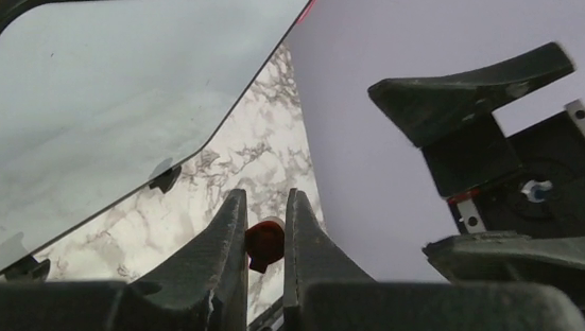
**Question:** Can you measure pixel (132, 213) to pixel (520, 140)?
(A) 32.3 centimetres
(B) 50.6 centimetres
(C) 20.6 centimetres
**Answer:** (A) 32.3 centimetres

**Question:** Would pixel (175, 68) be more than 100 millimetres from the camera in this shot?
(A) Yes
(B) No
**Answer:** (A) Yes

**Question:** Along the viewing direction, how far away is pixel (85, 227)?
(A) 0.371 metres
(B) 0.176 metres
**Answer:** (A) 0.371 metres

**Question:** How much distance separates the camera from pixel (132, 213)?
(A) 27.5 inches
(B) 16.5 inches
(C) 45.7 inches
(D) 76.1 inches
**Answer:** (B) 16.5 inches

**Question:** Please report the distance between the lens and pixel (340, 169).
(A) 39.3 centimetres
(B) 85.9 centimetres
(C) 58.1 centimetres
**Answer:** (B) 85.9 centimetres

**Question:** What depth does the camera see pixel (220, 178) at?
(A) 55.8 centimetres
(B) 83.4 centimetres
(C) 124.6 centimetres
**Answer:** (A) 55.8 centimetres

